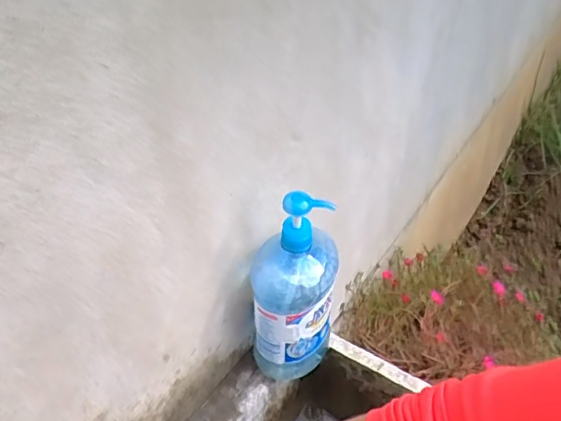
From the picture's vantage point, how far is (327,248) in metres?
0.651

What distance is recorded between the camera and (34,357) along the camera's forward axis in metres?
0.432

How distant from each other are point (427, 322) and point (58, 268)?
2.630ft

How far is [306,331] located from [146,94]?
355 mm

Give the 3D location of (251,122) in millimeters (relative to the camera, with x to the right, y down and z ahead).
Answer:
(-31, -94, 566)

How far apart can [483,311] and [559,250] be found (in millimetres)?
856

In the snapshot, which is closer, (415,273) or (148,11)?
(148,11)

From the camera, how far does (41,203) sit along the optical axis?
0.387 metres

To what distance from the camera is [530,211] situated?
1786 millimetres

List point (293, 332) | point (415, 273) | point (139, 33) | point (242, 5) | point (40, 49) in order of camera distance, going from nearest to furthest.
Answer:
point (40, 49), point (139, 33), point (242, 5), point (293, 332), point (415, 273)

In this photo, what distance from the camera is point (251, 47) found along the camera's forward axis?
0.523m

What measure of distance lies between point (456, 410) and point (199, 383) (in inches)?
16.93

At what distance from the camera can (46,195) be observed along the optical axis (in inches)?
15.28

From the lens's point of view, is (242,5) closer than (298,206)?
Yes

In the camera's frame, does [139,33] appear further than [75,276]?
No

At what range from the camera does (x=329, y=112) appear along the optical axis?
70.7 cm

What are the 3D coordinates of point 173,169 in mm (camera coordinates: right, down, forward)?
(-99, -37, 490)

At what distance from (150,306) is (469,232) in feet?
4.990

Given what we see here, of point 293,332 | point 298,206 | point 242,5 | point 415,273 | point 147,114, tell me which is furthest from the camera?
point 415,273

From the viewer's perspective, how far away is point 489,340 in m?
1.017

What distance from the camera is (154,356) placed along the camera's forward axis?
0.568 m

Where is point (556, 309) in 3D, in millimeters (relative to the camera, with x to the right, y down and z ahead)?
(842, 302, 1615)

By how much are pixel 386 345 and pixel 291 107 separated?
0.664 m
